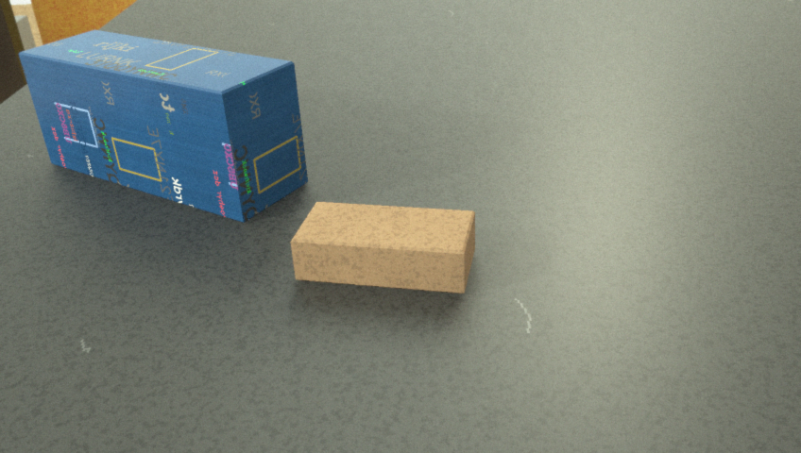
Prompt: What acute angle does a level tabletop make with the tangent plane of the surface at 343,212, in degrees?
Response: About 0 deg

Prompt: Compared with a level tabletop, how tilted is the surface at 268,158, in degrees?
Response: About 90 deg

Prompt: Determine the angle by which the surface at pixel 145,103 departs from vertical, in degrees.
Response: About 0 deg

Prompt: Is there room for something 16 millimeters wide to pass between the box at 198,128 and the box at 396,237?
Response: Yes

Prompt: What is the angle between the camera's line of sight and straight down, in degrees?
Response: About 61 deg

